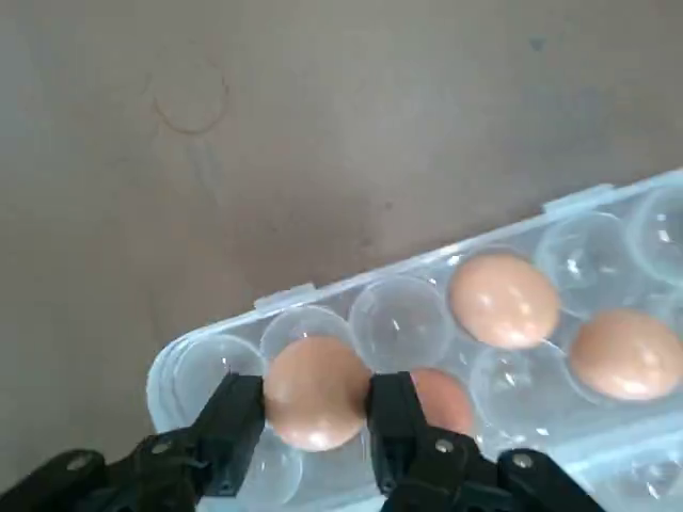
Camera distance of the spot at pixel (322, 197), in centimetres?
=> 22.7 centimetres
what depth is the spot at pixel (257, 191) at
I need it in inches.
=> 9.0 inches
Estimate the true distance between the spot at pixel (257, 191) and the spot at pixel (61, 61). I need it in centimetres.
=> 13.3 centimetres
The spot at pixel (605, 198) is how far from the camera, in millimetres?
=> 184 millimetres
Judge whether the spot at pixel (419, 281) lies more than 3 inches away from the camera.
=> Yes
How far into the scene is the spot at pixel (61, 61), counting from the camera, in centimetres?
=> 22.9 centimetres
